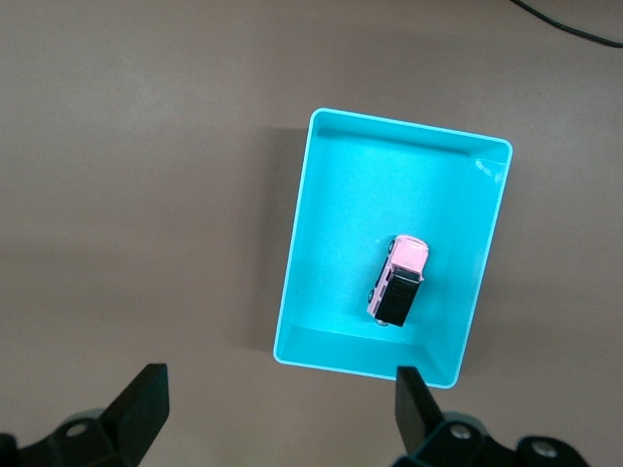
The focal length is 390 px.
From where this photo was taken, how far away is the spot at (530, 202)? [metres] 0.566 m or so.
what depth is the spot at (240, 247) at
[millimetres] About 577 mm from the camera.
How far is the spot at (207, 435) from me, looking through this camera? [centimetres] 62.5 cm from the camera.
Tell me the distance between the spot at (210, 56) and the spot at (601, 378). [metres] It comes to 0.764 m.
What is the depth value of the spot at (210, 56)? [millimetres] The spot at (210, 56) sits about 536 mm away.
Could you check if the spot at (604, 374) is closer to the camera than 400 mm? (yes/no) no
